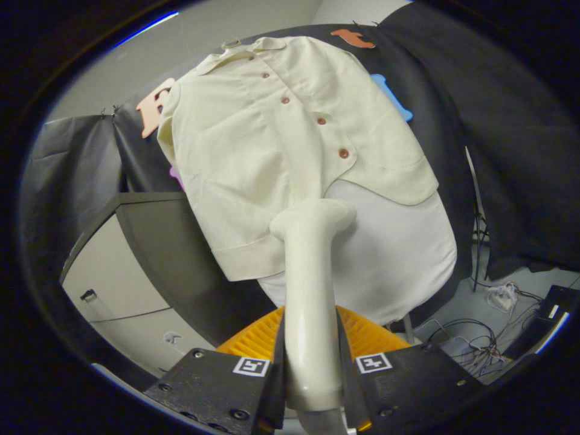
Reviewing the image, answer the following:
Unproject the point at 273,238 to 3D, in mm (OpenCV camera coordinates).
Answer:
(-24, 37, 294)

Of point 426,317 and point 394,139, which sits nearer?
point 394,139

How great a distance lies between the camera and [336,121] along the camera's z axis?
0.958 ft

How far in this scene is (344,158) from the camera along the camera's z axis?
0.290 meters

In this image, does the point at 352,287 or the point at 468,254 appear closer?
the point at 352,287

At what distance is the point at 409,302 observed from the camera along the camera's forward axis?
0.279 m

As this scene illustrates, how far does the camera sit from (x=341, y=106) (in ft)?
0.949

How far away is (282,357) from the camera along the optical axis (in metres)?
0.075

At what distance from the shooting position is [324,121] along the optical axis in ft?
0.964

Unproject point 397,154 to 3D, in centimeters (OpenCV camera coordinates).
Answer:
(17.1, -12.1, 27.2)

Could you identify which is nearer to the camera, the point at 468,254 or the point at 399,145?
the point at 399,145

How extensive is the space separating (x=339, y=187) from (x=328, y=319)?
0.232 meters

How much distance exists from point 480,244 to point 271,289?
4.152ft

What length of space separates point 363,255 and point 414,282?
12.2cm

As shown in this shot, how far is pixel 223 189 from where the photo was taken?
0.293 metres

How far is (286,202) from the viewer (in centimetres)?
29.6

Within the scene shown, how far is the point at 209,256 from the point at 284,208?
169mm

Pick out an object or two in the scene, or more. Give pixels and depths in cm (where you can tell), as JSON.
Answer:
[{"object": "cream garment steamer", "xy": [309, 284], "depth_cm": 12.5}, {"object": "dark box", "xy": [556, 309]}, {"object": "white ironing board", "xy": [405, 254], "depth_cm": 27.9}, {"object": "power strip", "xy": [502, 296]}, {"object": "cream short-sleeved shirt", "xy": [278, 145], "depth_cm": 29.4}]
